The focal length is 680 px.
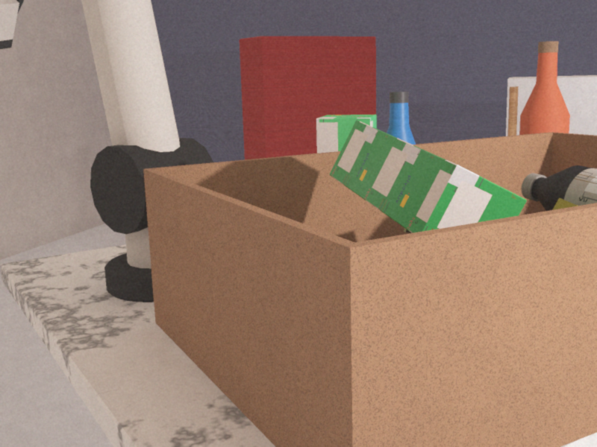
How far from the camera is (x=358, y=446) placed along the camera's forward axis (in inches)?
15.43

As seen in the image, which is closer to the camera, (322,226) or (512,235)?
(512,235)

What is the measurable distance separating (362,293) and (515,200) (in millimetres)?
229

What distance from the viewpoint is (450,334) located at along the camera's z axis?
0.411 meters

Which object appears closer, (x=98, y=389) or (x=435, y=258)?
(x=435, y=258)

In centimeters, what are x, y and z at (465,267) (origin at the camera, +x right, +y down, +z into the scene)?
(10.0, 2.6, 40.7)

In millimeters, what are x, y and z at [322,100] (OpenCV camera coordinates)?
(102, -517, 2873)

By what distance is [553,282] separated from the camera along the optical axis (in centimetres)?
44.6

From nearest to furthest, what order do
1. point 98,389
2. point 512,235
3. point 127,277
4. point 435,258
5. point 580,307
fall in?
point 435,258
point 512,235
point 580,307
point 98,389
point 127,277

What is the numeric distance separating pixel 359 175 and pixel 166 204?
0.186m

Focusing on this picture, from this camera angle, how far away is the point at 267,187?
77.3cm

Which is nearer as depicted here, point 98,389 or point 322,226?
point 98,389

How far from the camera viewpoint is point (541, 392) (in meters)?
0.460

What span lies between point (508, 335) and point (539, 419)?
0.247ft

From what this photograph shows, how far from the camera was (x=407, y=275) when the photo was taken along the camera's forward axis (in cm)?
38.7

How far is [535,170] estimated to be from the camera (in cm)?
96.9

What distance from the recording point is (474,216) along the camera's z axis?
0.539 meters

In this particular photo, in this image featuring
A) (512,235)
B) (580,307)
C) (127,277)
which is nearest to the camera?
(512,235)

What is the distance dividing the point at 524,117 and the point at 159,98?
59.5 cm

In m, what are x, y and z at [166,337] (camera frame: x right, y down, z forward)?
(-0.137, 0.118, 0.707)

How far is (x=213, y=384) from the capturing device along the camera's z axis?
594 mm

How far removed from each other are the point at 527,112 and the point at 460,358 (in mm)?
765

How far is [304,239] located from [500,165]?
0.599 meters
